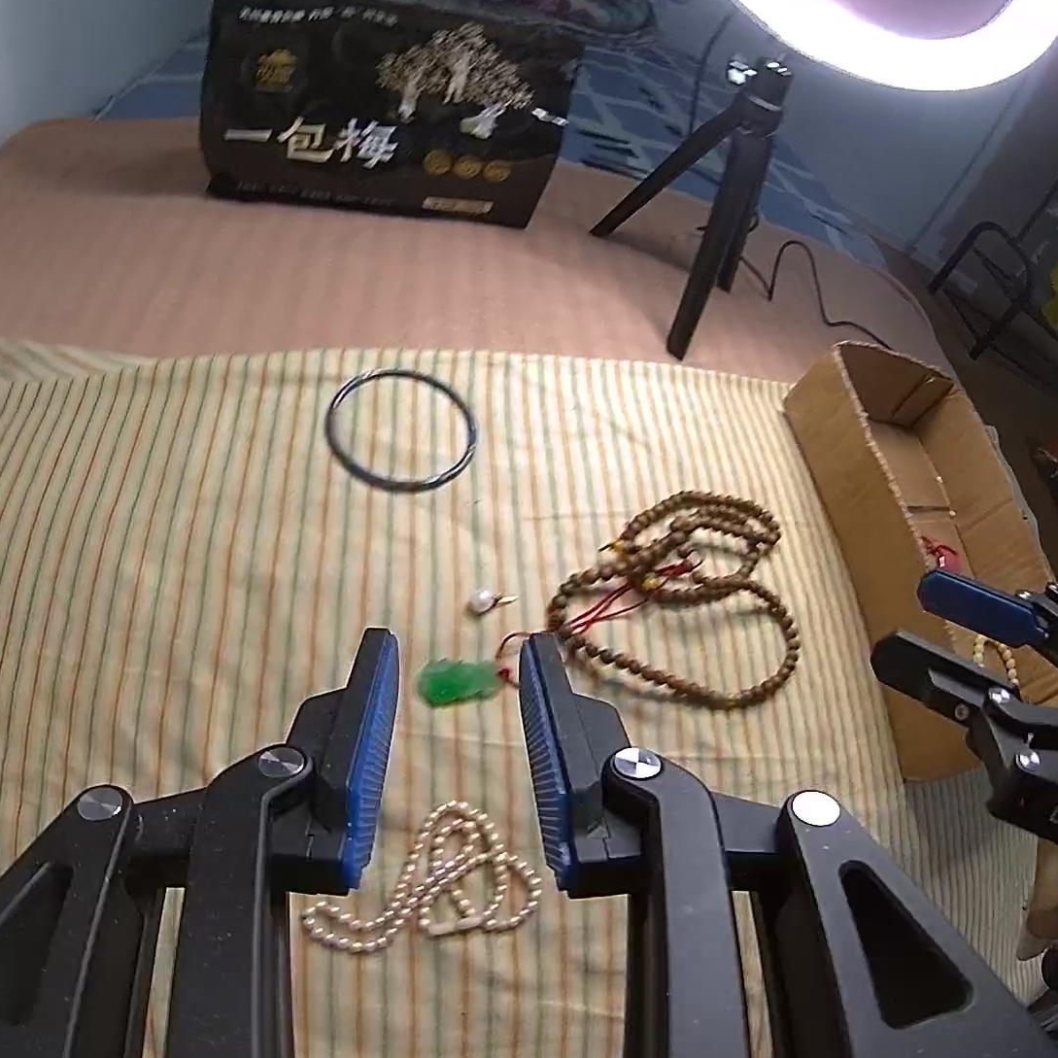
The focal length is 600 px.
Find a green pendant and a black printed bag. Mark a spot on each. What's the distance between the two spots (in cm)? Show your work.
Green pendant: pixel (454, 683), depth ≈ 21.9 cm
Black printed bag: pixel (385, 110), depth ≈ 31.9 cm
Difference across the image ≈ 31.7 cm
Depth difference = 31.9 − 21.9 = 10.0 cm
Straight-line distance = √(difference across the image² + depth difference²) = √(31.7² + 10.0²) = 33.2 cm
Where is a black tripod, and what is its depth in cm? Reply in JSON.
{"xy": [717, 223], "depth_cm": 31.8}
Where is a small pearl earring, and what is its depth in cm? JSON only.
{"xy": [485, 599], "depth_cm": 23.7}
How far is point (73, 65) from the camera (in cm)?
39.0
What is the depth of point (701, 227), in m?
0.47
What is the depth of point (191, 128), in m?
0.40
